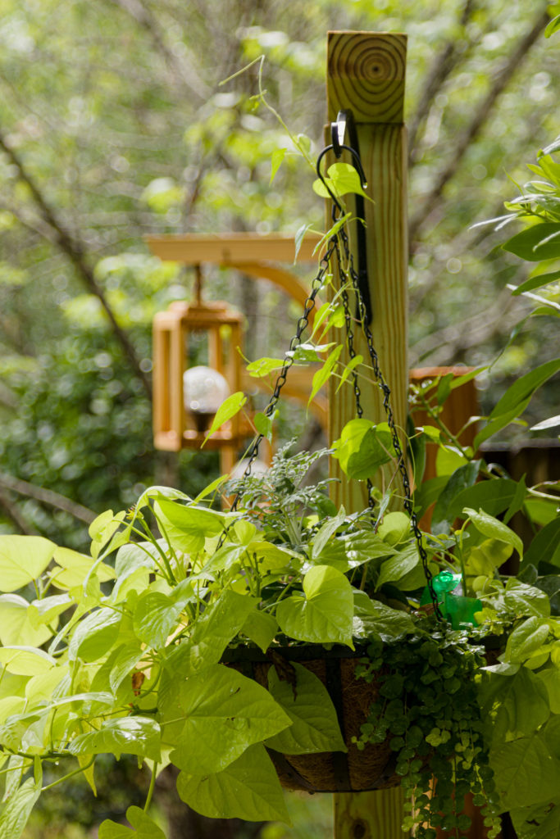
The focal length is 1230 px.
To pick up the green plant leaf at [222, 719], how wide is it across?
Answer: I'd say 0.11 m.
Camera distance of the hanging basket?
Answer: It's about 1.22 m away.
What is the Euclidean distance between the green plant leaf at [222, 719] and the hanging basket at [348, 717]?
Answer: That's roughly 0.15 m.
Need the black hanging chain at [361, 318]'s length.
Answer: Somewhere around 0.52 m.
